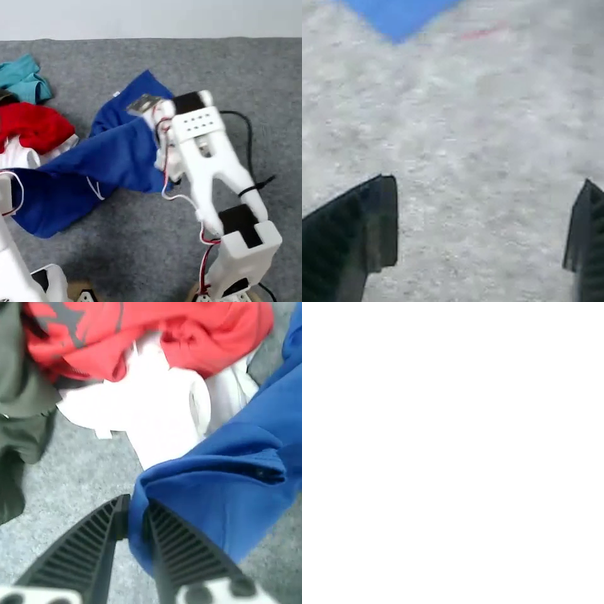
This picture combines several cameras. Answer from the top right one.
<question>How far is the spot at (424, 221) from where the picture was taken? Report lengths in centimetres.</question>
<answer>The depth is 22.6 cm.</answer>
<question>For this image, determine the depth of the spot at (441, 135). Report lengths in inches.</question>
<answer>It's 8.0 in away.</answer>
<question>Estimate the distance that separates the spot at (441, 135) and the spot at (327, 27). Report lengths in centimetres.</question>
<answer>Best guess: 5.3 cm.</answer>
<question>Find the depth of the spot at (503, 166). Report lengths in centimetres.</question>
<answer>I'd say 20.8 cm.</answer>
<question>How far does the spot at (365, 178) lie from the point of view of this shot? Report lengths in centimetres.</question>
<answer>The camera is 21.5 cm from the spot at (365, 178).</answer>
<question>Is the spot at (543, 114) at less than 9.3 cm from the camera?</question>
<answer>no</answer>
